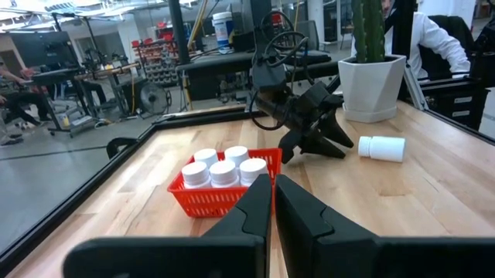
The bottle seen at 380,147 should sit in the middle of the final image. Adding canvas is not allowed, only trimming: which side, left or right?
left
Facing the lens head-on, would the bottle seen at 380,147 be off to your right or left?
left
